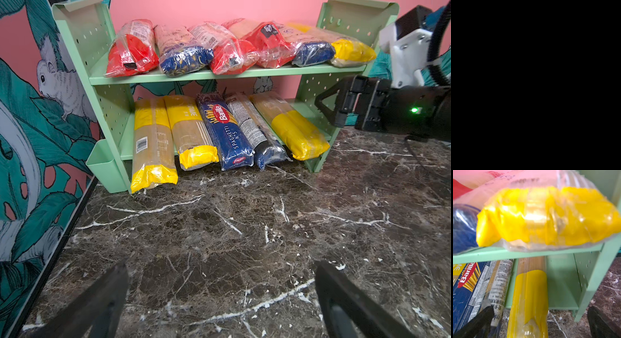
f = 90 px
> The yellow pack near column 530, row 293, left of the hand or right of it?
left
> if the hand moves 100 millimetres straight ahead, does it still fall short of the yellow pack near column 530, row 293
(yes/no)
no
